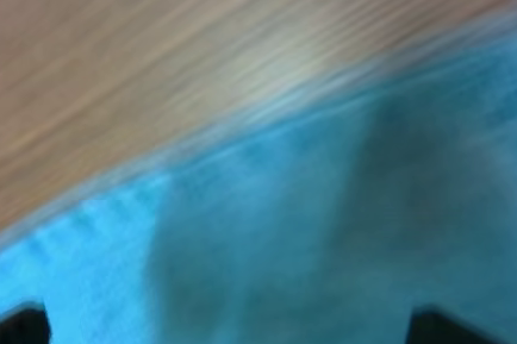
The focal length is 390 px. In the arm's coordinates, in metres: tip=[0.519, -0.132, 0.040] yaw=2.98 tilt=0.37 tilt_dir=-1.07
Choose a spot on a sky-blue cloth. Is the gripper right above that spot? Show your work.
Sky-blue cloth: at (232, 276)
Spot straight below the gripper: (256, 267)
Offset right in the picture ≈ -0.008 m
Offset up in the picture ≈ -0.004 m
Picture right, in the arm's axes = (cos(yaw), sin(yaw)) = (cos(2.98), sin(2.98)) = (-0.987, 0.161)
Picture up, in the arm's axes = (-sin(yaw), cos(yaw)) = (-0.161, -0.987)
Move = offset right * picture right + offset up * picture up = -0.008 * (-0.987, 0.161) + (-0.004) * (-0.161, -0.987) = (0.009, 0.003) m
Goal = tip + move = (0.519, -0.132) + (0.009, 0.003) = (0.528, -0.129) m
Length of the move = sqrt(0.009^2 + 0.003^2) = 0.009 m
Lined up (within 0.02 m)? 0.009 < 0.02, so yes
